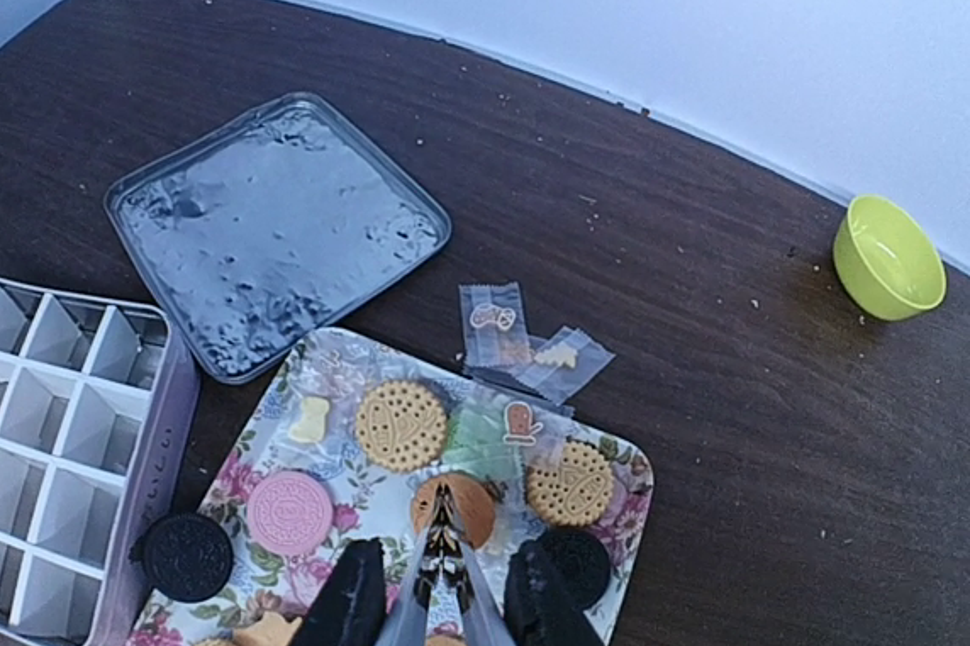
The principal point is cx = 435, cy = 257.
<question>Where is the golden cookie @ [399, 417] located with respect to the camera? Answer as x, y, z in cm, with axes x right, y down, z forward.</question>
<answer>-1.9, 8.3, 28.8</answer>
